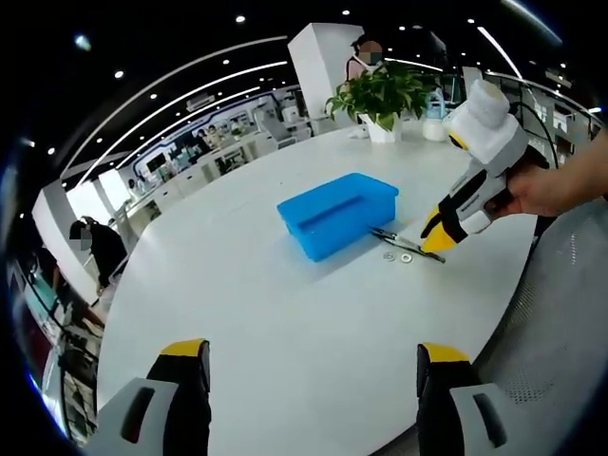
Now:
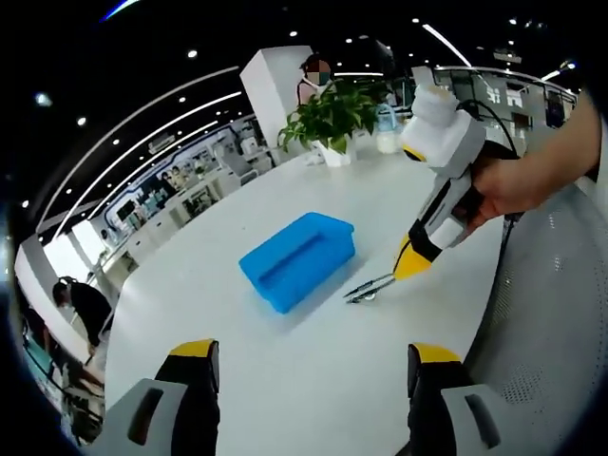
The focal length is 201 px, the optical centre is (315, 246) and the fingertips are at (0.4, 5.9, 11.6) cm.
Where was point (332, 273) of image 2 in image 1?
[369, 232]
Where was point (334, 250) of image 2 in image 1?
[373, 212]
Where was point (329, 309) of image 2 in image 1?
[363, 264]
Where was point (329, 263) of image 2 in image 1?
[367, 223]
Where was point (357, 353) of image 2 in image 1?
[387, 313]
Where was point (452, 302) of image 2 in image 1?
[479, 284]
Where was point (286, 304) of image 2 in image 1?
[320, 253]
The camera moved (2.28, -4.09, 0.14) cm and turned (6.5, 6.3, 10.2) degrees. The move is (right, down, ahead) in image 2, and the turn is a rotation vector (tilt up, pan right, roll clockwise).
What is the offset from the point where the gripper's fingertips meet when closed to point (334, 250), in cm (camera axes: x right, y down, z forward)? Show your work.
Match in image 1: (373, 212)
Lens distortion: too large to triangulate
Depth: about 30.2 cm
Right of the camera = (x - centre x) * depth / focal length = (334 - 315) * 30.2 / 201 = 2.9 cm
Down from the camera = (y - centre y) * depth / focal length = (250 - 246) * 30.2 / 201 = 0.6 cm
From the fingertips = (right, down, depth) - fingertips = (2.9, 0.6, 30.2) - (0.4, 5.9, 11.6) = (2.5, -5.3, 18.6) cm
Between the fingers? no
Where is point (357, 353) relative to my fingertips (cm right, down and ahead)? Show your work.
Match in image 1: (387, 313)
Lens distortion: too large to triangulate
Depth: about 20.4 cm
Right of the camera: about 4.8 cm
Down from the camera: about 12.3 cm
From the fingertips = (right, down, depth) - fingertips = (4.8, 12.3, 20.4) - (0.4, 5.9, 11.6) = (4.4, 6.4, 8.8) cm
Between the fingers? no
